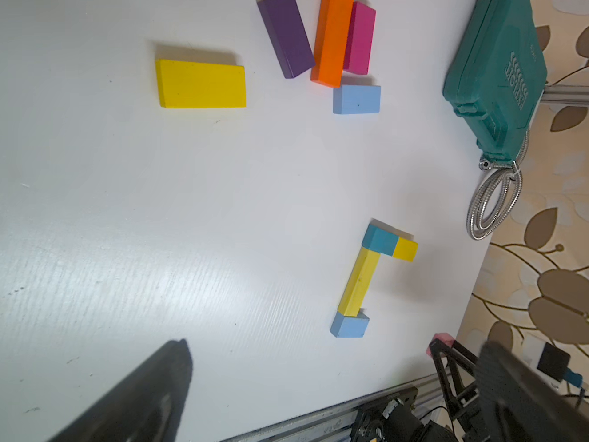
Sideways, where's the purple block at pixel (280,12) compared to the fingertips? A rough figure will do.

left by 4 centimetres

From the hand camera, give the yellow block at pixel (191,84)'s vertical offset from the gripper centerline. A rough figure will do.

up by 5 centimetres

Quick one: fingertip distance to the light blue block at pixel (356,98)? A rough figure will do.

26 centimetres

Would you say the yellow block at pixel (191,84) is left or right of the gripper?

left

